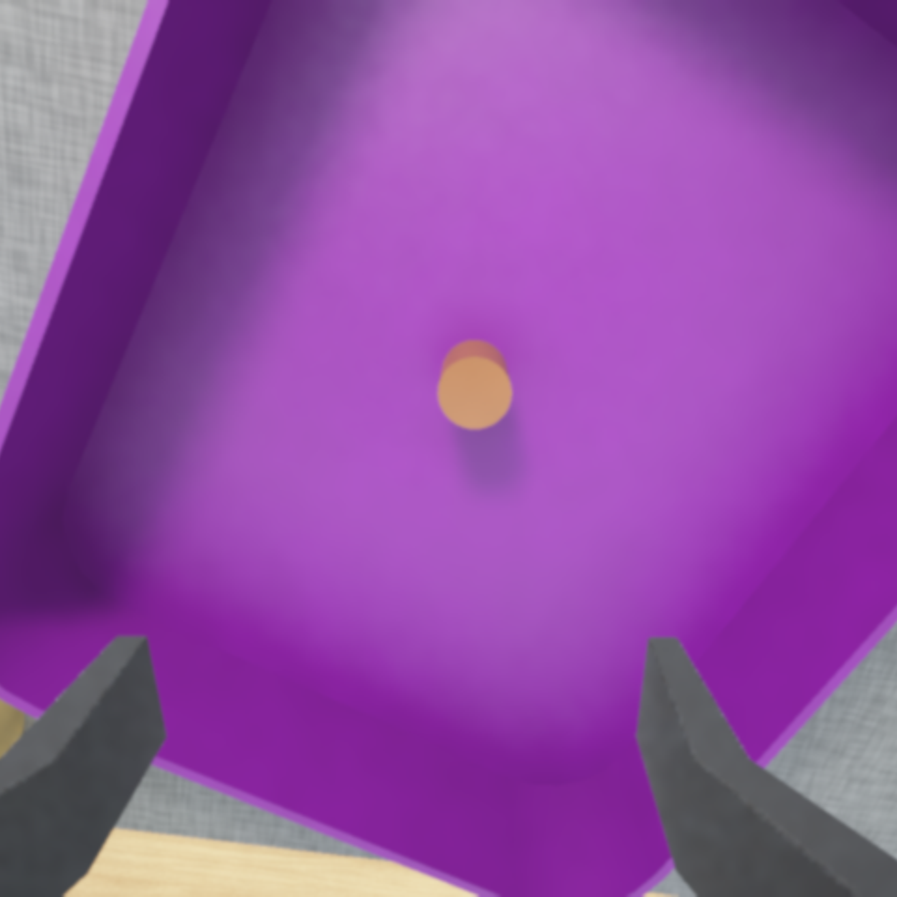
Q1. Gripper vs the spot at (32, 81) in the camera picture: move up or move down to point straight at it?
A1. up

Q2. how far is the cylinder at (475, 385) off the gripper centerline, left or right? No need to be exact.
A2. right 1 centimetre

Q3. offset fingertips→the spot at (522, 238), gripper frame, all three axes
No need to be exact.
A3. right 2 centimetres, up 5 centimetres, forward 15 centimetres

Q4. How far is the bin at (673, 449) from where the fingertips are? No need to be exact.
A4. about 17 centimetres

